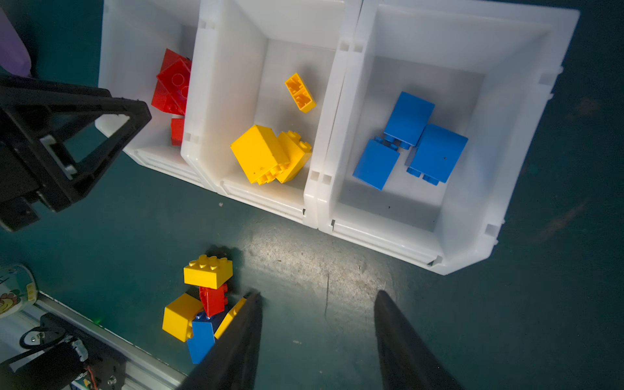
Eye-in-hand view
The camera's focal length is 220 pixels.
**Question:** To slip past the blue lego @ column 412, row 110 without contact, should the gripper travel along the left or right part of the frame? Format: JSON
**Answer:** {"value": "left"}

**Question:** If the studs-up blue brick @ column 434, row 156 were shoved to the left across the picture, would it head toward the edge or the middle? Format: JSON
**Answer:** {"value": "the middle"}

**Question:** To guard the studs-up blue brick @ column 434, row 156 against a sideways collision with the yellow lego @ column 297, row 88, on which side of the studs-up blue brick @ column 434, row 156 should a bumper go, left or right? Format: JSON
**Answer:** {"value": "left"}

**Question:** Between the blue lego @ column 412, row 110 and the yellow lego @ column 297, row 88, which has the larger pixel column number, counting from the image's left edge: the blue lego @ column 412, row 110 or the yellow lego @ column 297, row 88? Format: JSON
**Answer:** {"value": "the blue lego"}

